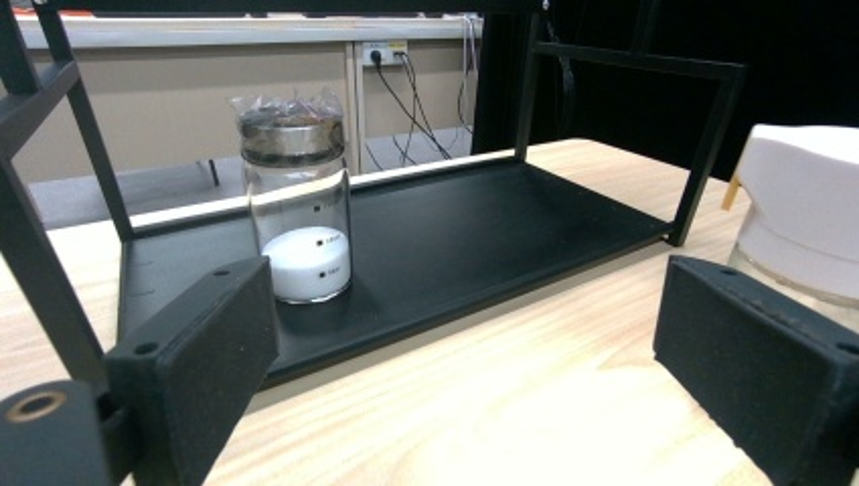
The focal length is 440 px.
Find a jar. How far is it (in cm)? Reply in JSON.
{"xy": [296, 175], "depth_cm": 22.5}
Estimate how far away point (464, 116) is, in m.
1.830
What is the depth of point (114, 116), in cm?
126.0
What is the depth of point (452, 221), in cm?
36.8
